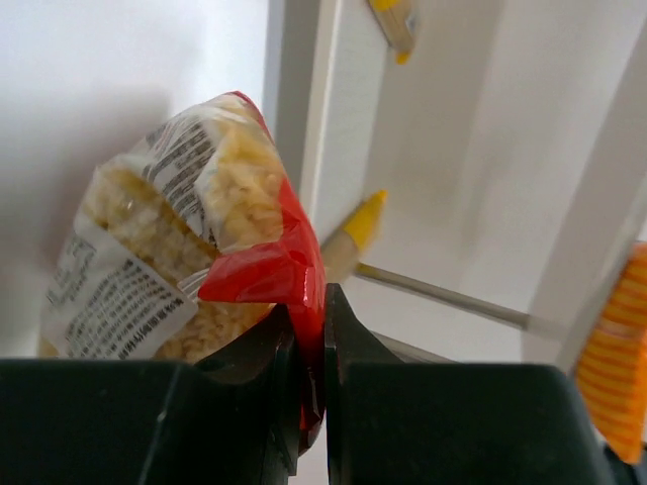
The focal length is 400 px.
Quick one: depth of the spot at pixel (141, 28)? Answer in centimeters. Its depth is about 25.1 cm.
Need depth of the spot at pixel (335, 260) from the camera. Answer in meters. 0.474 m.
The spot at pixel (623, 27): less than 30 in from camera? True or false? True
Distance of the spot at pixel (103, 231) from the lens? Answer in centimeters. Roughly 15.5 cm.
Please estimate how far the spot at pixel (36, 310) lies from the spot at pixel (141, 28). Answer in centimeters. About 18.8 cm apart.
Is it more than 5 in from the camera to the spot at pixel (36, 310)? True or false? True
